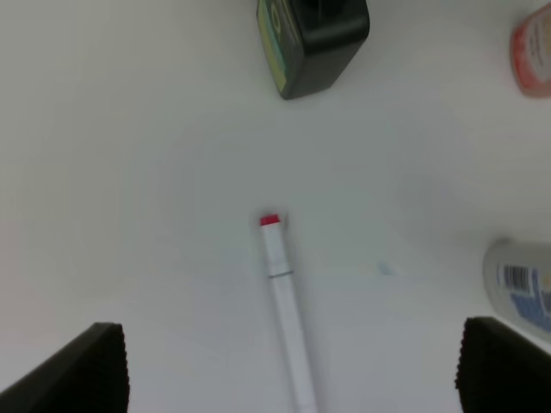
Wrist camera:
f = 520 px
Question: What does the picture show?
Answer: A gripper's view of a pale surface with a white, red-tipped marker-like stick in the middle, a dark box at the top, and a red item and a white container with a barcode at the right edge.

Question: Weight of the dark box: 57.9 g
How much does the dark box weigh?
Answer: 57.9 g

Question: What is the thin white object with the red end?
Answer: It looks like a marker.

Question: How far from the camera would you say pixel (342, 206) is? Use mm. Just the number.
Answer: 347

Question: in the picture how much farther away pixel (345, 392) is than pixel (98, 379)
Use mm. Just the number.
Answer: 241

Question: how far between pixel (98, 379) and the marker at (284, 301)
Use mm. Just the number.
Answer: 239

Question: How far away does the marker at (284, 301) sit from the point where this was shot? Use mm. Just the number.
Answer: 338

